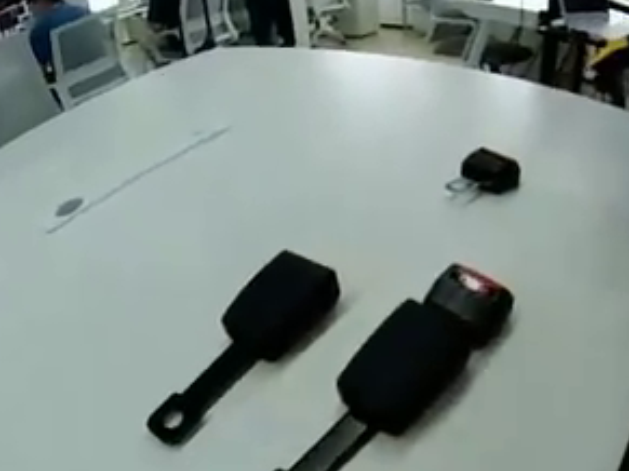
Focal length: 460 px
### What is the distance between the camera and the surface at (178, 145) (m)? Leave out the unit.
0.581

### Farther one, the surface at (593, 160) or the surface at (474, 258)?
surface at (593, 160)

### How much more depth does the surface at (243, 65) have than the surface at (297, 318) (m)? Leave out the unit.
0.593

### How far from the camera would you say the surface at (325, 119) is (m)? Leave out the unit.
0.587

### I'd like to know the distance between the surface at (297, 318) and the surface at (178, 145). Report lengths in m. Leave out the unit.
0.380

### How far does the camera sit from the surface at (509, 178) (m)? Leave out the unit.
0.415

